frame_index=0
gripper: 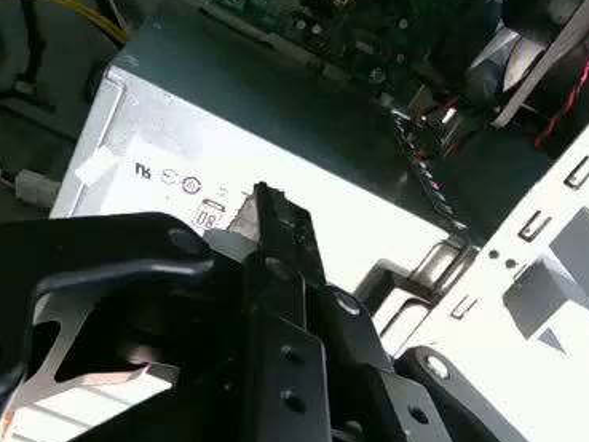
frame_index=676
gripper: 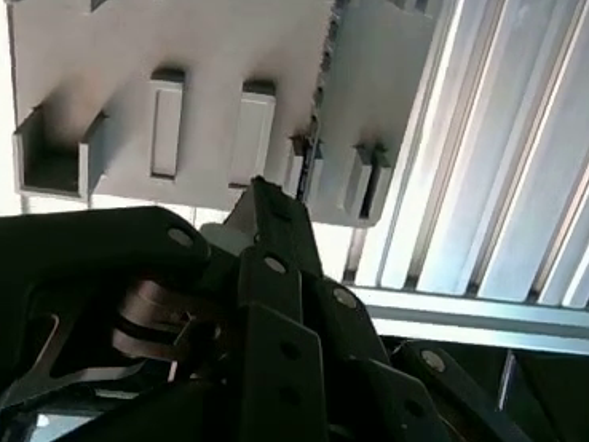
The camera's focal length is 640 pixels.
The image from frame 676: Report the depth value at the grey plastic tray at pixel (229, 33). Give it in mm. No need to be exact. 320
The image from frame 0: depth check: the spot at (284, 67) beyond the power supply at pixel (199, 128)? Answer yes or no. yes
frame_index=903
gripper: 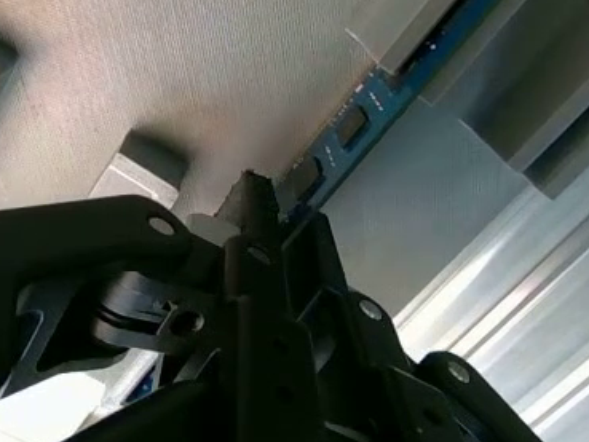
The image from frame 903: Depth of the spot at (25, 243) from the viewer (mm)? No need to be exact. 93
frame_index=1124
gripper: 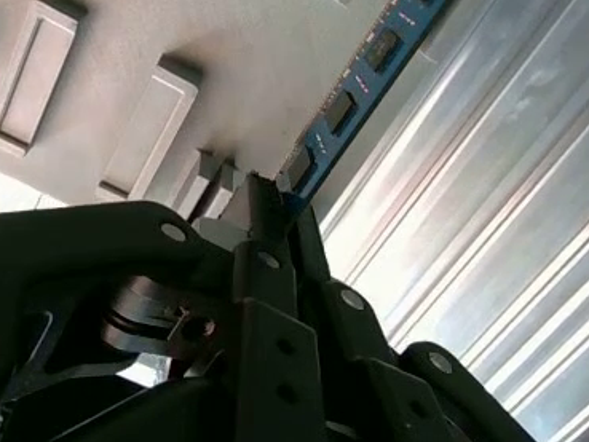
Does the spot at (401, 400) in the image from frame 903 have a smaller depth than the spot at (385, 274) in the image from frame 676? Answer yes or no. yes
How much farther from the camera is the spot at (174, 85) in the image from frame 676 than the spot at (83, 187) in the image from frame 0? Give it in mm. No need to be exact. 103
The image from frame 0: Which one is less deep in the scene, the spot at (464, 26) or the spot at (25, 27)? spot at (464, 26)
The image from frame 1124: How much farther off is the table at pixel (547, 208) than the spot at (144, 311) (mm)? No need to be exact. 176
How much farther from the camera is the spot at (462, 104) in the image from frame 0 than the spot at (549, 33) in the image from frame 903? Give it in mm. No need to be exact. 157
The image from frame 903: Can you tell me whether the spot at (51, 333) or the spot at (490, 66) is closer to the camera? spot at (51, 333)
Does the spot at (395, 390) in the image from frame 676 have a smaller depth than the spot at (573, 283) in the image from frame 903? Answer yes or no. yes
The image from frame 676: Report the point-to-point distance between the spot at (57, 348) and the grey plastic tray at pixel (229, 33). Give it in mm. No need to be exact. 248
